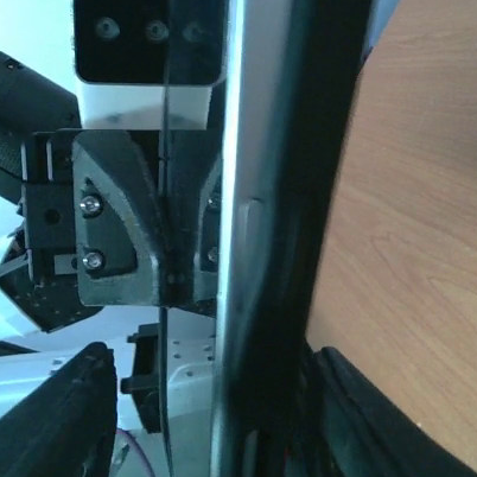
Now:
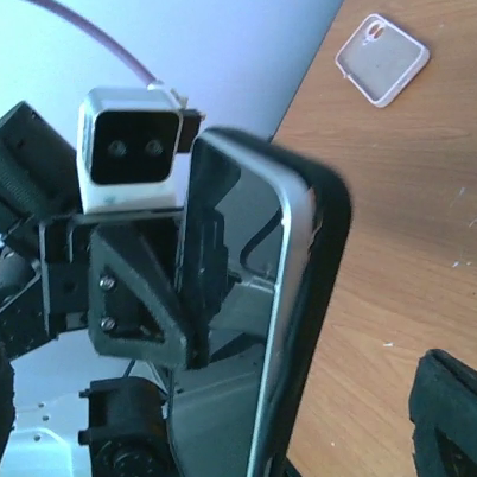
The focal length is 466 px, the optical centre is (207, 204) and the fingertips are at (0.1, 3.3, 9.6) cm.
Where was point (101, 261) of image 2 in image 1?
[81, 175]
